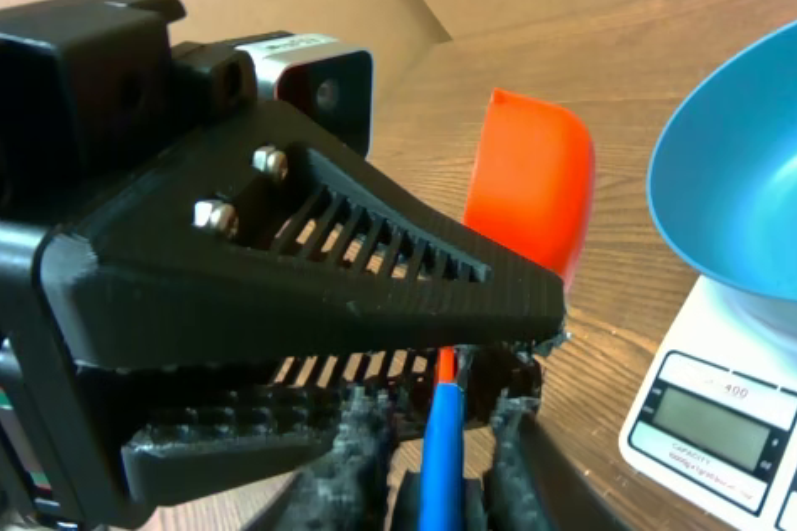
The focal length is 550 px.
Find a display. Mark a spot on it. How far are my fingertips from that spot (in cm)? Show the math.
Where the fingertips would meet: pixel (448, 426), depth: about 9.5 cm
Display: pixel (691, 415), depth: about 26.6 cm
Ahead = object depth - fingertip depth = 26.6 - 9.5 = 17.1 cm
Right of the fingertips: about 11.9 cm
Down from the fingertips: about 5.8 cm
Total distance = sqrt(ahead^2 + right^2 + down^2) = sqrt(17.1^2 + 11.9^2 + 5.8^2) = 21.6 cm
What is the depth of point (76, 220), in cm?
7.4
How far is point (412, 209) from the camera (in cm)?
10.8
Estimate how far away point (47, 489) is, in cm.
10.5
